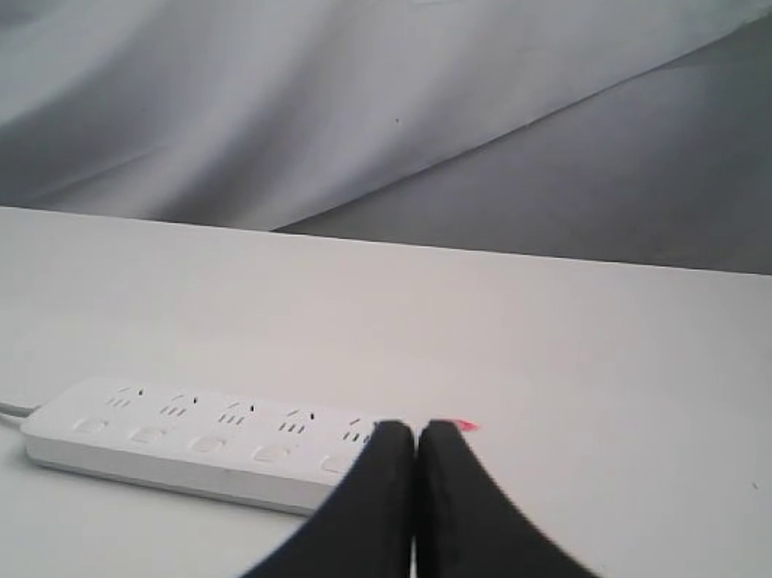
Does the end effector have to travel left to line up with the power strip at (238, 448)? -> yes
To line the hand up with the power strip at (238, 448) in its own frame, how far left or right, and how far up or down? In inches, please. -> 3.8 in left; 5.8 in down
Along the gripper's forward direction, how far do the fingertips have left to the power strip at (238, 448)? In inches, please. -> around 10.3 in
